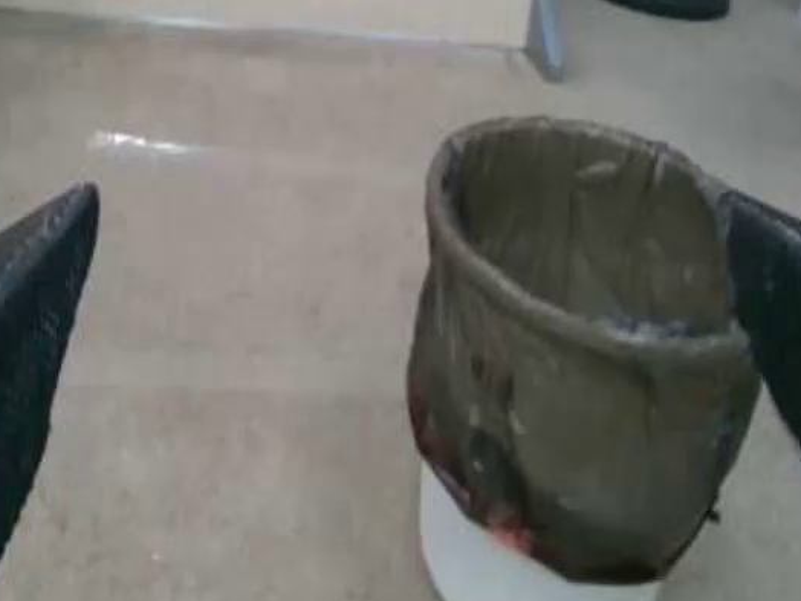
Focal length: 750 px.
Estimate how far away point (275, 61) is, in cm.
136.7
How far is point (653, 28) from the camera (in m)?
1.733
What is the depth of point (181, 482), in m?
0.666
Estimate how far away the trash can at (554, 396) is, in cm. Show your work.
True span: about 22.0 cm
Edges: (408, 381), (750, 417)
Span in pixels = sqrt((750 - 408)^2 + (417 - 381)^2) = 344 px
Depth = focal length * true span / span in pixels = 750 * 22.0 / 344 = 48.0 cm
